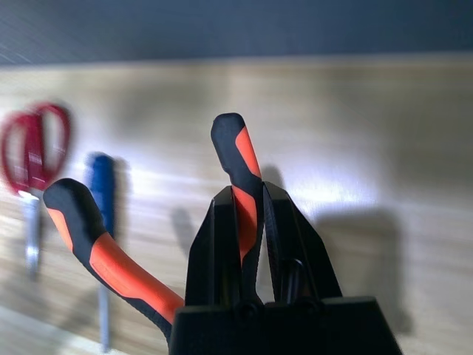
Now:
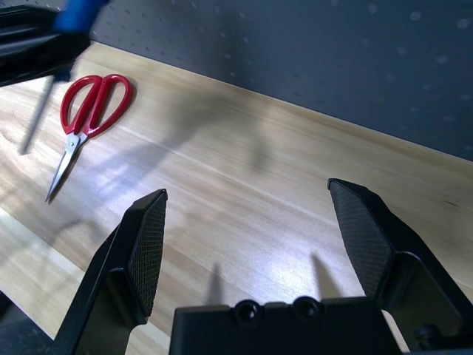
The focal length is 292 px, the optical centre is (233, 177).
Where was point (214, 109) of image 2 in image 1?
[167, 105]
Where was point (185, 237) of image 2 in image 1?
hidden
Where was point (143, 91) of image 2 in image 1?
[81, 112]
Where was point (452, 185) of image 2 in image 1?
out of view
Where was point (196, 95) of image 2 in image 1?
[139, 93]
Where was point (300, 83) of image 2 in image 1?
[256, 37]
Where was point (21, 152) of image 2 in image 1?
out of view
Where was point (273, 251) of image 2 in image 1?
hidden
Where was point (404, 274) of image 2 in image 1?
on the gripper
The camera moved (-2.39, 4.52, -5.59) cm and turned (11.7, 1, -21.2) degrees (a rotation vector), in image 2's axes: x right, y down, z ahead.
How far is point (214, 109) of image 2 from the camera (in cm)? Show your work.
In image 1: (167, 105)
Lens distortion: small
With the camera's turn undone = (167, 105) rotated by (-11.7, -1, 21.2) degrees = (183, 146)
Shift in y = 146 - 109 = 37 px
Pixels from centre = 146 - 177 = -31 px
Depth = (focal length * move down - pixels from centre * move ahead) / shift = (292 * 4.52 - (-31) * (-5.59)) / 37 = (1319.84 - 173.29) / 37 = 1146.55 / 37 = 31.0 cm
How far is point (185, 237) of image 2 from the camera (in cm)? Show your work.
In image 1: hidden, so can't triangulate
Depth: about 25.8 cm
